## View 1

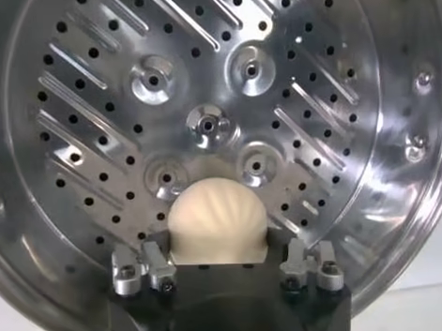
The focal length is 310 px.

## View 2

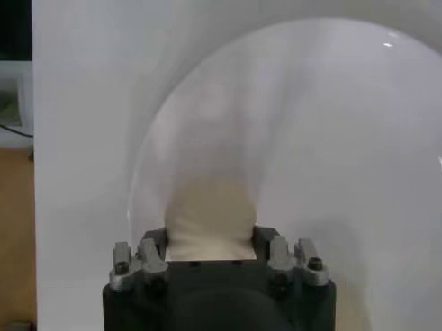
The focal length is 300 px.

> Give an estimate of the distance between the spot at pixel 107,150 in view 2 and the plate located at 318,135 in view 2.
7.3 inches
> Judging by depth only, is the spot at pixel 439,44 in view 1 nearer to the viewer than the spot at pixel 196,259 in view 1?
Yes
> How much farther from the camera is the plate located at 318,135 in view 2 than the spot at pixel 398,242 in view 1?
2.4 inches
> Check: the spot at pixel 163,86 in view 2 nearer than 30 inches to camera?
Yes
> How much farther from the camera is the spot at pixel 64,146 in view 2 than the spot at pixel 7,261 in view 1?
3.4 inches
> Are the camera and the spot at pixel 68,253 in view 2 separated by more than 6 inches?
Yes
